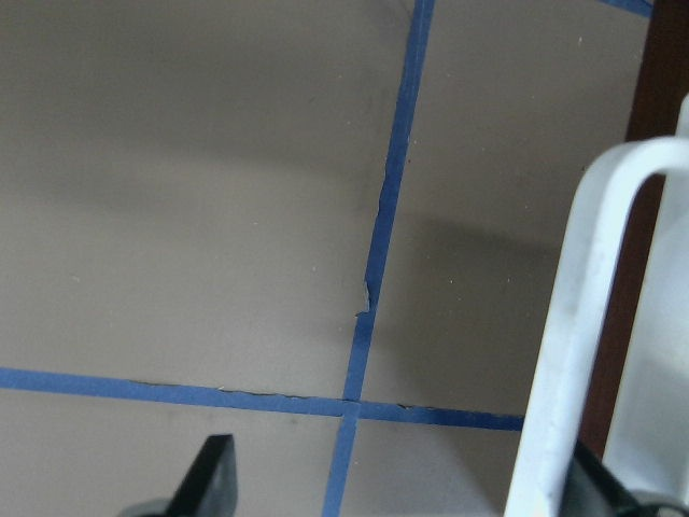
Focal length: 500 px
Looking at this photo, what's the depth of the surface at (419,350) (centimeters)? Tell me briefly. Somewhere near 27.7 centimeters.
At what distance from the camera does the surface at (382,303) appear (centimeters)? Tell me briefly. Roughly 26.8 centimeters from the viewpoint.
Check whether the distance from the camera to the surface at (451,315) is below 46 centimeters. Yes.
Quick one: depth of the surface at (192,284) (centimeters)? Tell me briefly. 24.7 centimeters.
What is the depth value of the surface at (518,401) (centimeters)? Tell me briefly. Around 29.5 centimeters.
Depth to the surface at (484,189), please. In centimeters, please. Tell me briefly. About 27.0 centimeters.
